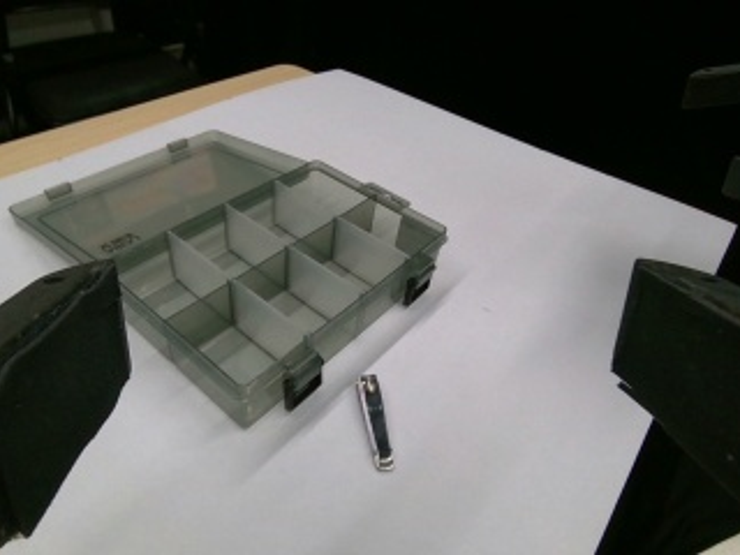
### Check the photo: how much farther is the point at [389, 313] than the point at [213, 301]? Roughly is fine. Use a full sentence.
Seen from the camera, the point at [389, 313] lies further off than the point at [213, 301] by about 61 millimeters.

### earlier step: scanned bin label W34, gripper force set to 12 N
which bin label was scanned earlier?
W34

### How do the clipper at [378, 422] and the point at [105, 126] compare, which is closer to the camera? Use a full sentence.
Of the clipper at [378, 422] and the point at [105, 126], the one in front from the camera's view is the clipper at [378, 422].

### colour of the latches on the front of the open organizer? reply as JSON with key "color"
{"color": "black"}

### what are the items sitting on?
a white sheet on a table

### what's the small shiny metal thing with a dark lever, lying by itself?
a nail clipper

